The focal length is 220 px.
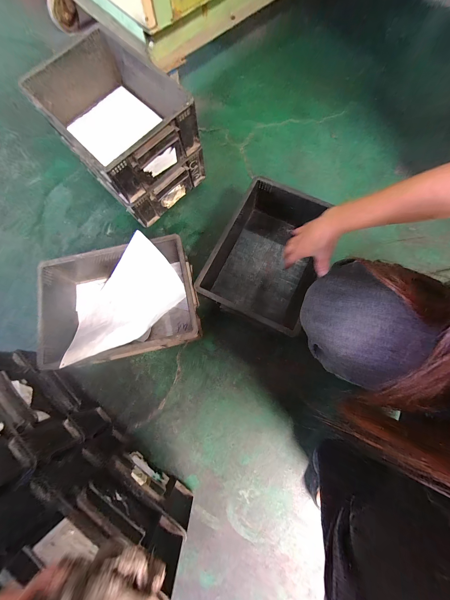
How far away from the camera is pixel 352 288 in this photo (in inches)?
8.39

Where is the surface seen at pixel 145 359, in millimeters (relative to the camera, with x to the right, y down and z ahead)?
(-205, 154, 564)

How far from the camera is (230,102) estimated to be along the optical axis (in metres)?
0.781

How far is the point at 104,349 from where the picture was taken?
0.450m

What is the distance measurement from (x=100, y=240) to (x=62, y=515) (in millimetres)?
615

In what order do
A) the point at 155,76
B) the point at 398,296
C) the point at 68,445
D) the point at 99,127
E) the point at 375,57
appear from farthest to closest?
the point at 375,57 → the point at 99,127 → the point at 155,76 → the point at 68,445 → the point at 398,296

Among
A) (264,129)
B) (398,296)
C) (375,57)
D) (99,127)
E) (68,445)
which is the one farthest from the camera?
(375,57)

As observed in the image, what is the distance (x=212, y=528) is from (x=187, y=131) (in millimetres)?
887

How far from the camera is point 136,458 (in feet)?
1.578

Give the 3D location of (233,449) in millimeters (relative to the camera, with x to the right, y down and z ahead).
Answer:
(20, 344, 507)

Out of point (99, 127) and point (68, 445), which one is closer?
point (68, 445)

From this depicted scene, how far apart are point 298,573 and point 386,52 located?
5.577ft

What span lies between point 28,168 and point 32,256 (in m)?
0.313

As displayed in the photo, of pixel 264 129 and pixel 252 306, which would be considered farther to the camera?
pixel 264 129

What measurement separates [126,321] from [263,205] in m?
0.471

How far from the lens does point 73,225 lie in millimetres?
663

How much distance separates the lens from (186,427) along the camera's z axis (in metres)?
0.521

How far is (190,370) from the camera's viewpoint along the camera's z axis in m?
0.555

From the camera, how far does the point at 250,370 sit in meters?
0.545

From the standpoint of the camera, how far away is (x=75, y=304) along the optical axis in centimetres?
59.0

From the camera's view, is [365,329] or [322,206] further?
[322,206]

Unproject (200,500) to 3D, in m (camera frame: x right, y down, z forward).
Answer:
(-0.054, 0.440, 0.483)

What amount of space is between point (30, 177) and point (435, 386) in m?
1.080
